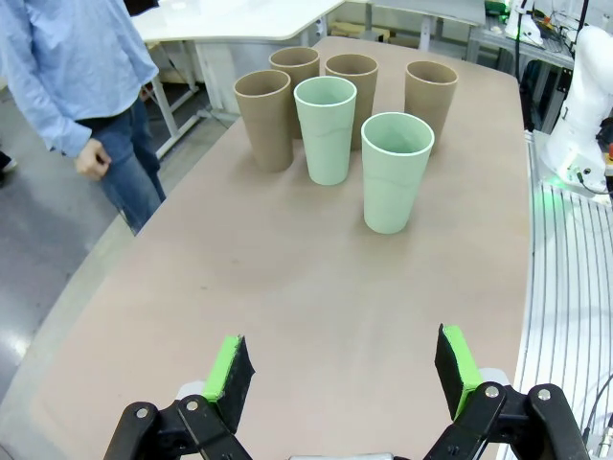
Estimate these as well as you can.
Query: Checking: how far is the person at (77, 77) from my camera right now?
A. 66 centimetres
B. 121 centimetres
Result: A
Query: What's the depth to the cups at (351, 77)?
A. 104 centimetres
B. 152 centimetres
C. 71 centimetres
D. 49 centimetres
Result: D
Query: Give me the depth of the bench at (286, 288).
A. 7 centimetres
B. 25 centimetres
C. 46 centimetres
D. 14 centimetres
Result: C
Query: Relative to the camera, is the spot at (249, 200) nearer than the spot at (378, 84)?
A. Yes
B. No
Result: A
